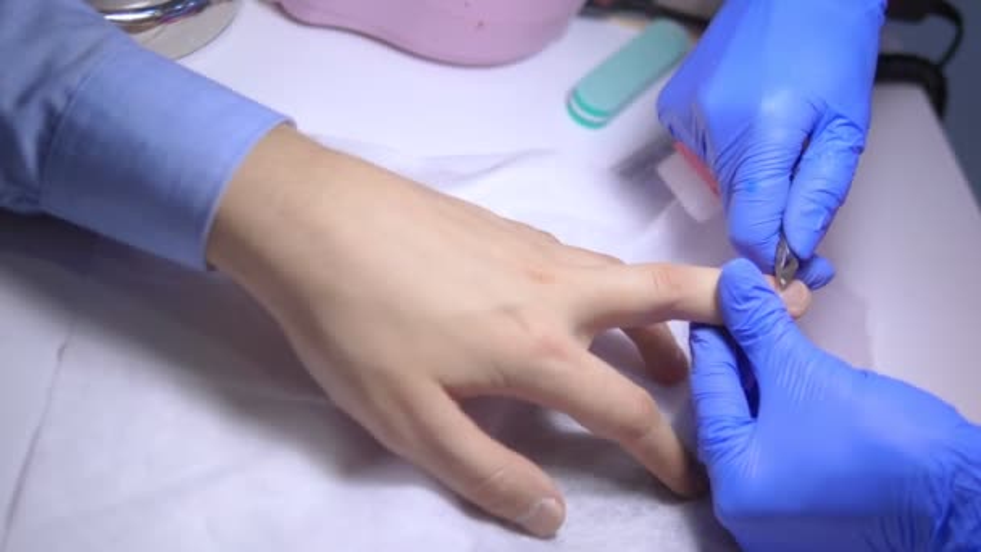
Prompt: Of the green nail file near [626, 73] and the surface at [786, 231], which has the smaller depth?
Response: surface at [786, 231]

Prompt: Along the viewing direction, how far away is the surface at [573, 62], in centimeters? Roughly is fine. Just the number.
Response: 57

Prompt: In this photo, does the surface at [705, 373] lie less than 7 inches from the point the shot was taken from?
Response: No

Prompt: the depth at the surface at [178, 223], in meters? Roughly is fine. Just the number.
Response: 0.41

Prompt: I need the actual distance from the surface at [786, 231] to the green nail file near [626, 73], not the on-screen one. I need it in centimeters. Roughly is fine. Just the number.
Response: 14

